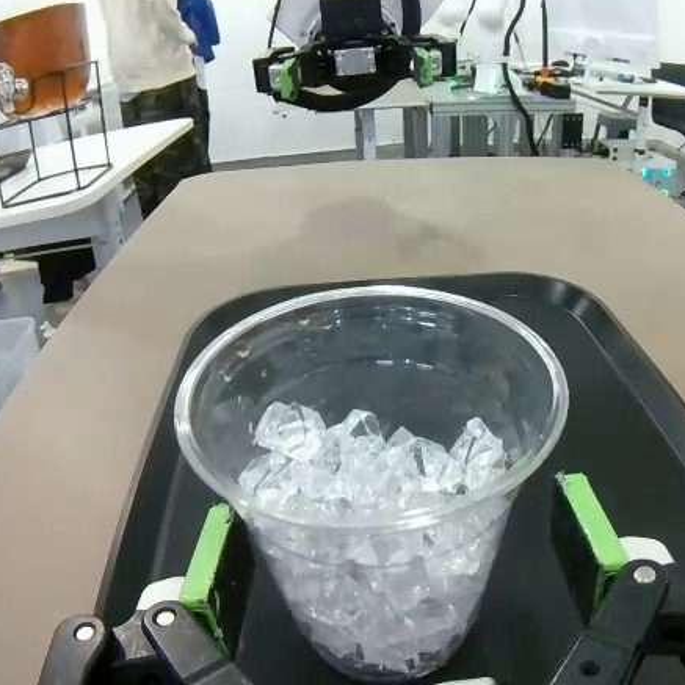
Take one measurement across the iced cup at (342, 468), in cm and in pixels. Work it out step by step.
True span ~ 9.7 cm
Opposite edges: (284, 595), (426, 290)
Span in pixels = sqrt((426 - 284)**2 + (595 - 290)**2) = 336 px
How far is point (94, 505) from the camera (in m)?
0.23
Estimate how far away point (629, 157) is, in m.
2.30
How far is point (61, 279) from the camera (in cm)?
200.6
